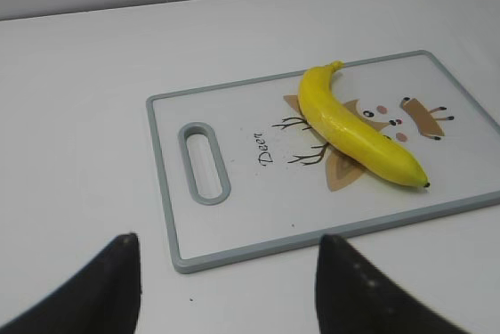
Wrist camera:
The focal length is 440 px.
Horizontally, the banana located at (335, 124) is offset from the gripper to the right.
From the lens, the cutting board located at (254, 186) is about 17.0 in away.
The distance between the camera and the banana located at (335, 124) comes out to 17.3 in.
Horizontally, the cutting board located at (254, 186) is offset from the gripper to the right.
